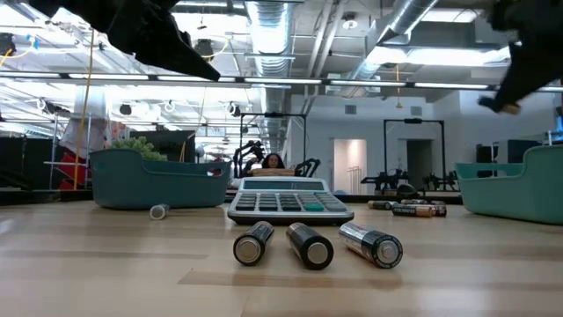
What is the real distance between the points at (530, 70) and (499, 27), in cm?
9.1
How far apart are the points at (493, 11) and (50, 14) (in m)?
0.548
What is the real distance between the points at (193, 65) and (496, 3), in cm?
37.4
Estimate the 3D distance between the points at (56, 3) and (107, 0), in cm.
7.8
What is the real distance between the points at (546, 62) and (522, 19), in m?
0.074
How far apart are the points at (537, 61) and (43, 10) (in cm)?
57.9
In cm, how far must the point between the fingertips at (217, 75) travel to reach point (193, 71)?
3.7
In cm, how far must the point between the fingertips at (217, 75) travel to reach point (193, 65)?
3.9
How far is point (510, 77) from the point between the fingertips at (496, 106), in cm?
4.0
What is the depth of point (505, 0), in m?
0.341
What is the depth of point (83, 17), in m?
0.336
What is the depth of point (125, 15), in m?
0.268
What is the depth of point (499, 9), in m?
0.354
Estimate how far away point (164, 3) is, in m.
0.357
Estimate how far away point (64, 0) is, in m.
0.323
